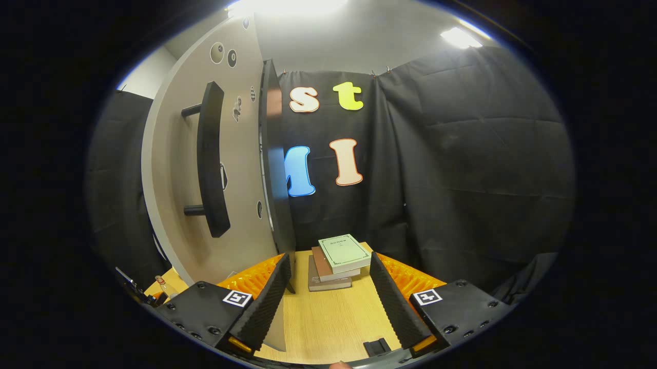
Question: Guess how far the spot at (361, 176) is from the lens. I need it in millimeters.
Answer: 919 mm

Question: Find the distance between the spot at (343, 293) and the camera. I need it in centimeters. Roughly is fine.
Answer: 45 cm

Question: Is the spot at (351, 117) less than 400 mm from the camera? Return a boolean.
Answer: false

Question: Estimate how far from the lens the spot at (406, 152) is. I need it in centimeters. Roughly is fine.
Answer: 81 cm

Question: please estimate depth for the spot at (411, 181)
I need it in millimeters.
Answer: 794 mm

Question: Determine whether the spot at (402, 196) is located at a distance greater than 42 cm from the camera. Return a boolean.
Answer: true

